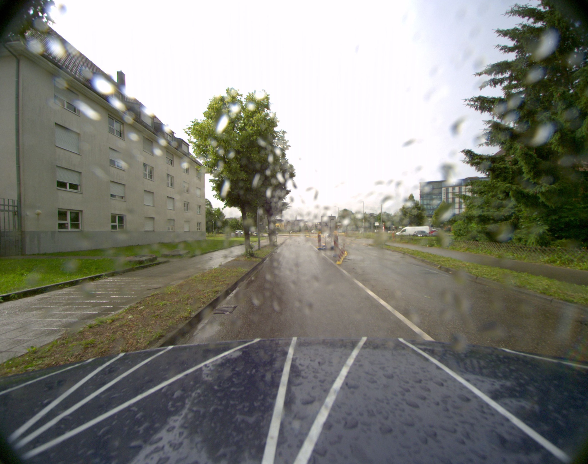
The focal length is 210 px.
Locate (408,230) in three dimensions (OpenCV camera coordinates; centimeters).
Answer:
(2605, -95, 4734)

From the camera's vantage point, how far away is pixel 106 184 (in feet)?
53.9

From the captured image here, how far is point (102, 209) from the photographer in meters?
16.1

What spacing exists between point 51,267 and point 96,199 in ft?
31.9

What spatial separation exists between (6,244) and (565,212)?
2989 cm

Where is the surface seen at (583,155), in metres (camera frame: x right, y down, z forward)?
(14.03, -3.85, 10.06)

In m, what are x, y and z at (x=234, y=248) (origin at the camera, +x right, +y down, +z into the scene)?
(-5.73, 1.31, 19.41)

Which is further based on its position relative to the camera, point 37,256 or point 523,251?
point 37,256

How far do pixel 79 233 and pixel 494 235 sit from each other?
26819 millimetres

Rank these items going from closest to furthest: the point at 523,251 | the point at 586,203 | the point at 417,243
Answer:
the point at 523,251 < the point at 586,203 < the point at 417,243

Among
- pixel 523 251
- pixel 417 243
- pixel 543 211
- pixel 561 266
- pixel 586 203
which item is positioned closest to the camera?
pixel 561 266

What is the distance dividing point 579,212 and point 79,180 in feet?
96.0

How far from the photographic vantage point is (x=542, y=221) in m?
10.8

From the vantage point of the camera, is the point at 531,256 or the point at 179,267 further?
the point at 531,256

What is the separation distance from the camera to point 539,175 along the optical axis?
431 inches

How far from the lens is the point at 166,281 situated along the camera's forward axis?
6.71 m

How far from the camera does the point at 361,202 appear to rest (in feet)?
132

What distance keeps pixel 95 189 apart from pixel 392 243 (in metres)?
27.9

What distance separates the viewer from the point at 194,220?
30.9 metres

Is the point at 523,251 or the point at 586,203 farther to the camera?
the point at 586,203

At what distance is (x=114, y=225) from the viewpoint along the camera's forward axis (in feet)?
56.9

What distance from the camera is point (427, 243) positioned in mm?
17855

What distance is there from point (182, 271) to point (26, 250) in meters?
11.1
